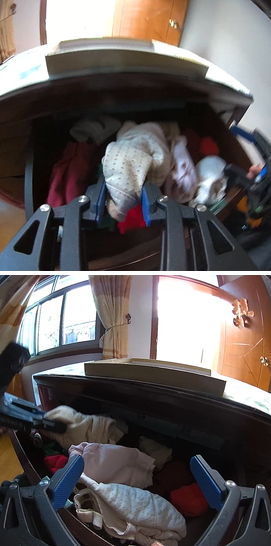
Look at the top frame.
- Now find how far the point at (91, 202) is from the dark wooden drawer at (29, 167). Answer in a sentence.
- The straight-line distance between the dark wooden drawer at (29, 167) and the point at (91, 202) is 4.3 in.
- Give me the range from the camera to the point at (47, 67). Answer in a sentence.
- The point at (47, 67) has a depth from the camera of 4.3 in.
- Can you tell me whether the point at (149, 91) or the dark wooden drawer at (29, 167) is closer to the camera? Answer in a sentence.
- In this photo, of the point at (149, 91) and the dark wooden drawer at (29, 167), the one closer to the camera is the dark wooden drawer at (29, 167).
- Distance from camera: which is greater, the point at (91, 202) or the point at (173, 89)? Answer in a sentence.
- Comparing the point at (173, 89) and the point at (91, 202), the more distant object is the point at (173, 89).
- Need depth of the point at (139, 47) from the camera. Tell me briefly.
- The point at (139, 47) sits 13.0 in from the camera.
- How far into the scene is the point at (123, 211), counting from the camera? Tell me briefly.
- The depth of the point at (123, 211) is 3.3 in.
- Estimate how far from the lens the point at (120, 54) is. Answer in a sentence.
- Relative to the camera, the point at (120, 54) sits at a depth of 5.3 in.
